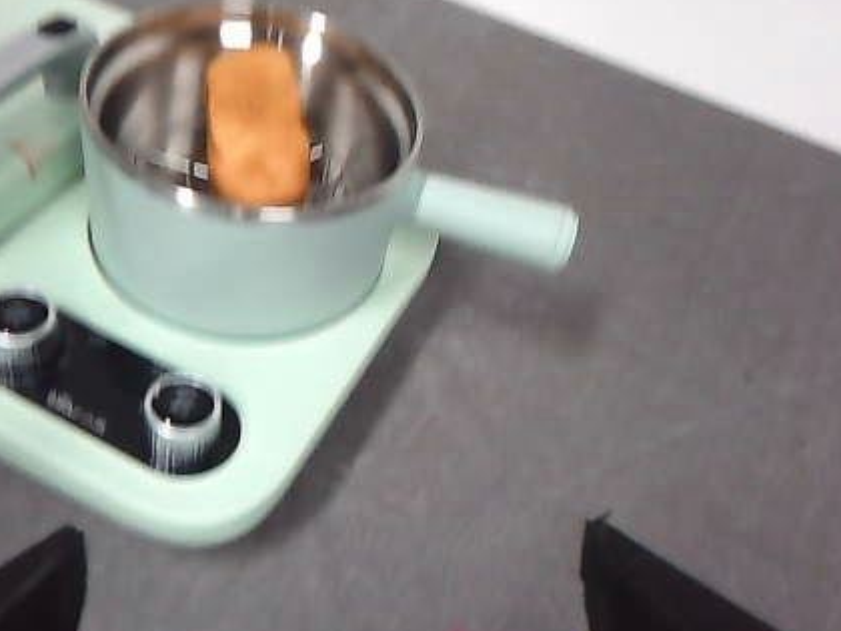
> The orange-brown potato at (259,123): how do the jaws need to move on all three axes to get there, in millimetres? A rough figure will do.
Shift 33 mm left, 15 mm up and 313 mm forward.
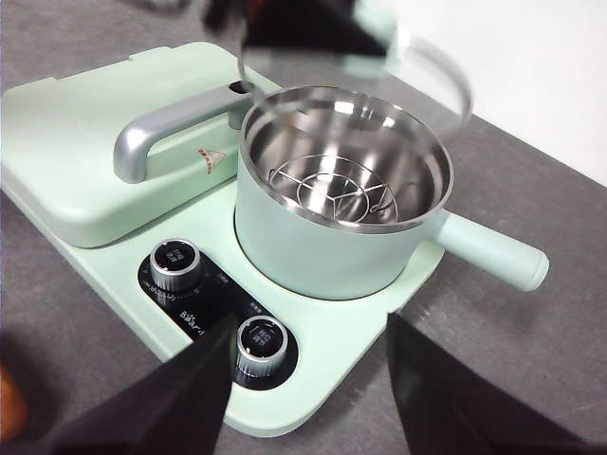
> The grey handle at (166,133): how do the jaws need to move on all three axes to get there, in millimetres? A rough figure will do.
Shift 105 mm left, 23 mm up and 208 mm forward.
